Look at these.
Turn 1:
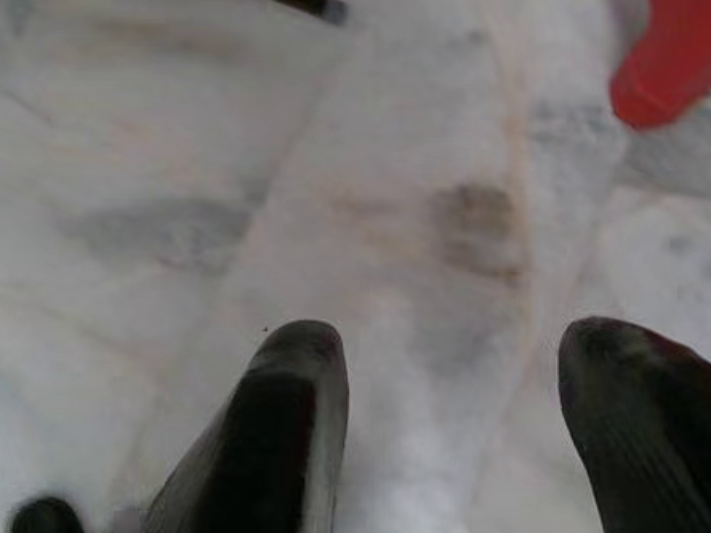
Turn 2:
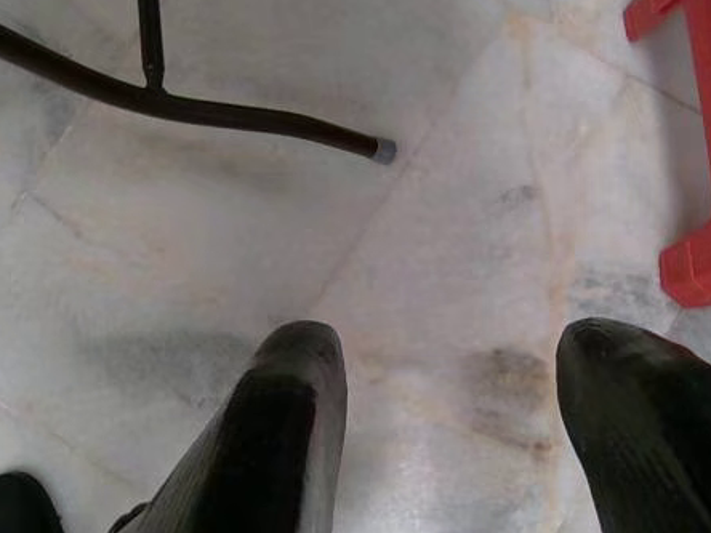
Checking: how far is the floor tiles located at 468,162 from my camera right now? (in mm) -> 694 mm
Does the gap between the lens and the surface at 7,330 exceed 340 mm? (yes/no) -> yes
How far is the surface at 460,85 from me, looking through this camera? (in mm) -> 711 mm
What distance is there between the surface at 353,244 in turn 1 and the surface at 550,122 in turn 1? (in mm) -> 249 mm
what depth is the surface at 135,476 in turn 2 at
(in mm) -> 639 mm
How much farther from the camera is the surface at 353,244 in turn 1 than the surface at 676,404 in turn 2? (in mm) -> 616 mm
